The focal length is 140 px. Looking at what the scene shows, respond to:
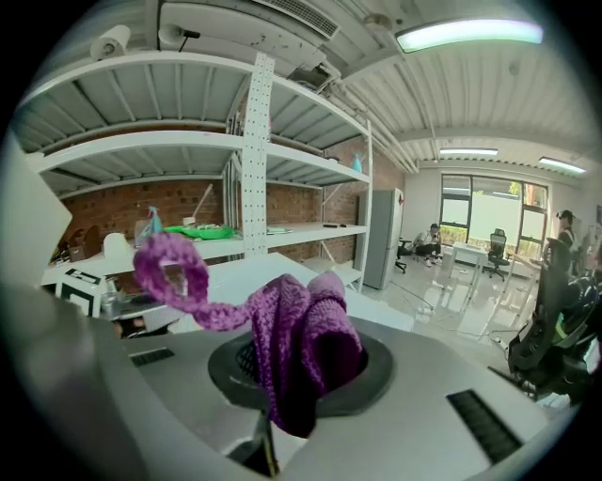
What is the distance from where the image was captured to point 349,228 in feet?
3.32

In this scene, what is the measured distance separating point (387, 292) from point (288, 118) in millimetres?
2461

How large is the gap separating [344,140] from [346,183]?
804 mm

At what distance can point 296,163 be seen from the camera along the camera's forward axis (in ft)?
2.67

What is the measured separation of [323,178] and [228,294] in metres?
1.22

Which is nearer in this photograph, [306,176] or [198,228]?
[198,228]

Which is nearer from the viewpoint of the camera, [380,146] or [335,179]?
[335,179]

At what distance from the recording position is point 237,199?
103.2 centimetres

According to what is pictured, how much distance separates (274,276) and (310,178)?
1079 mm

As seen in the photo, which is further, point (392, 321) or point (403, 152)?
point (403, 152)

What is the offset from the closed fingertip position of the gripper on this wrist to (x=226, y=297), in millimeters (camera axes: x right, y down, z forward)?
(-139, 52, 135)

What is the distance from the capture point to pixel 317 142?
1.26m

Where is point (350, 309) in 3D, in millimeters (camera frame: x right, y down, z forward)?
(80, 114, 219)

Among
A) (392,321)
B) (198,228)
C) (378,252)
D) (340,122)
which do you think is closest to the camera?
(392,321)

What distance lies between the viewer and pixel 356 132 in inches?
39.53

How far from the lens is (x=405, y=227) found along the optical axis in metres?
3.76

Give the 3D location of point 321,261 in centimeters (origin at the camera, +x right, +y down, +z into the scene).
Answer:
(19.9, 21.5, 154.1)

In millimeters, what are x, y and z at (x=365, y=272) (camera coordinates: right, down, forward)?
(1001, 496, 2147)

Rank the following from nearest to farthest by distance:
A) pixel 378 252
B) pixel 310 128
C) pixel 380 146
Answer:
pixel 310 128
pixel 378 252
pixel 380 146

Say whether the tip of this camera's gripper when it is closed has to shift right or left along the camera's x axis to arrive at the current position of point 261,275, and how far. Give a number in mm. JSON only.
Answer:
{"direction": "left", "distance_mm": 94}

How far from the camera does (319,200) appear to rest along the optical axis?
1668 millimetres

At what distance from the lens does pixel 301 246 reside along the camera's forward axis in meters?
1.64

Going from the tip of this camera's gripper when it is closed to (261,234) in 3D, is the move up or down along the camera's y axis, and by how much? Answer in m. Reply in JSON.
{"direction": "up", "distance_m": 0.087}

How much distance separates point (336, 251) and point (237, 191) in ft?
5.06

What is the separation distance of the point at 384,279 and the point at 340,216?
3.783 ft

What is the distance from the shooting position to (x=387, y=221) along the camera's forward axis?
1.78 metres

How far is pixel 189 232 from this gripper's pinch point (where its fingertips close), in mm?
583
